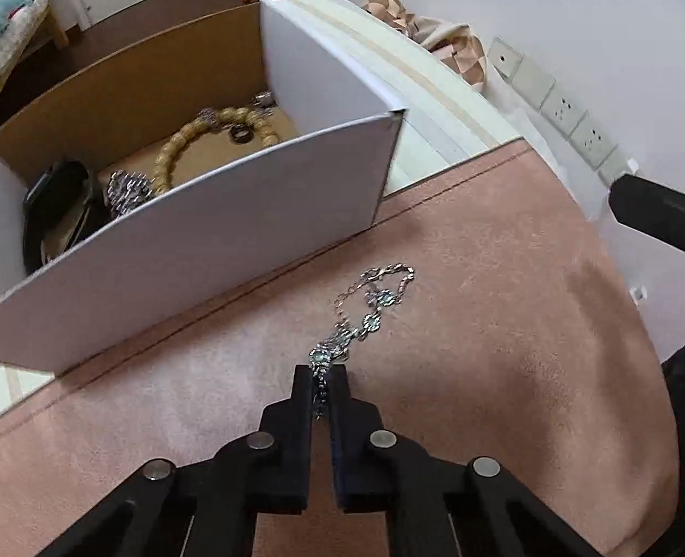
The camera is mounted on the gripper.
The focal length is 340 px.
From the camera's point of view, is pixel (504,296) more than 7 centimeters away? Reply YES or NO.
YES
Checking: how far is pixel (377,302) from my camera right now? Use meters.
approx. 0.143 meters
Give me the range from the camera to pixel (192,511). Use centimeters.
approx. 5.9 centimeters
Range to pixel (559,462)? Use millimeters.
approx. 119 millimeters
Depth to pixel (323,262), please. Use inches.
approx. 5.9 inches
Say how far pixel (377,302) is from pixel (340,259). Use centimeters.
approx. 2.5 centimeters
